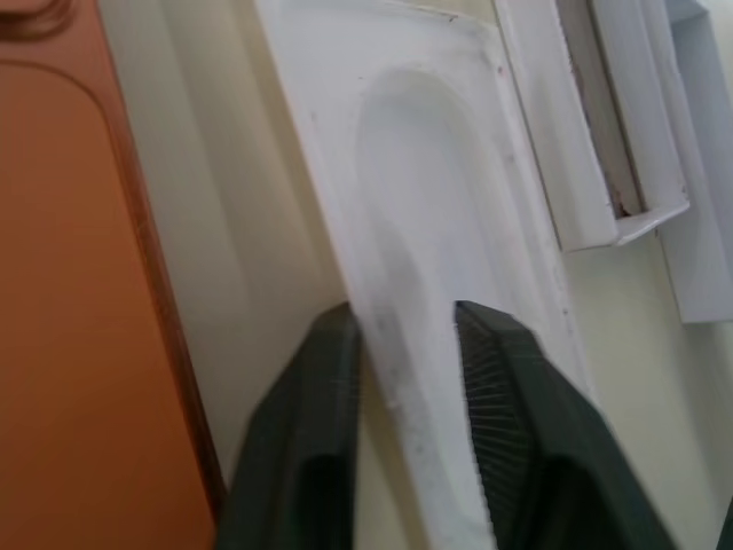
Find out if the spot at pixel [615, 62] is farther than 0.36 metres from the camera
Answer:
No.
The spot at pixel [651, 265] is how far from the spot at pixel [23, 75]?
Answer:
28.0 centimetres.
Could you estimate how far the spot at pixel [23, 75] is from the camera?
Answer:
6.4 centimetres.
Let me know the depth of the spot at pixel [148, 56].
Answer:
9.1 centimetres.
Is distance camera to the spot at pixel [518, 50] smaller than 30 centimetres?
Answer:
Yes.
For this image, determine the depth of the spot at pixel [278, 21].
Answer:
10.9 centimetres.
